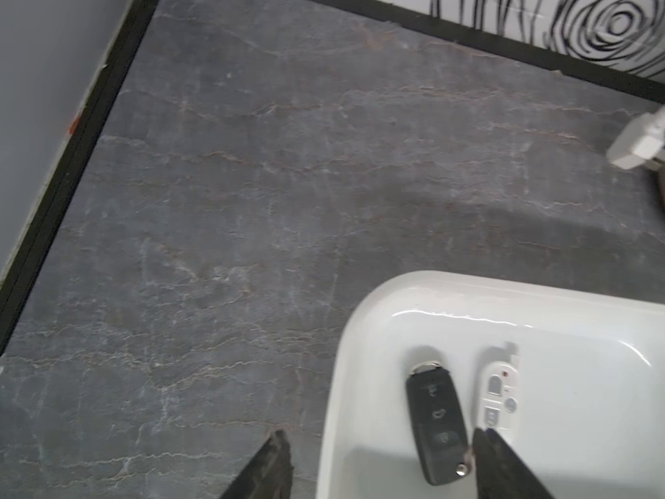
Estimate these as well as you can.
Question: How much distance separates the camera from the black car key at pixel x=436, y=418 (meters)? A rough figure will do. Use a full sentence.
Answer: From the viewpoint of this photo, the black car key at pixel x=436, y=418 is 0.20 m away.

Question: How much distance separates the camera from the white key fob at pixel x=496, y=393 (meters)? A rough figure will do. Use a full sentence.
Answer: From the viewpoint of this photo, the white key fob at pixel x=496, y=393 is 0.21 m away.

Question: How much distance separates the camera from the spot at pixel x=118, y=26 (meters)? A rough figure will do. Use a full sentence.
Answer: From the viewpoint of this photo, the spot at pixel x=118, y=26 is 0.35 m away.

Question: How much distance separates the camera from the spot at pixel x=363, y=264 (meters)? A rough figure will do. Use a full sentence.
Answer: From the viewpoint of this photo, the spot at pixel x=363, y=264 is 0.24 m away.

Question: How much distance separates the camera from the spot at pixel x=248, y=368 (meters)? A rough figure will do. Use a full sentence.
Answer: From the viewpoint of this photo, the spot at pixel x=248, y=368 is 0.24 m away.

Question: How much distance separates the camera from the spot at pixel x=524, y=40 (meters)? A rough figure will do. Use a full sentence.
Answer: From the viewpoint of this photo, the spot at pixel x=524, y=40 is 0.30 m away.

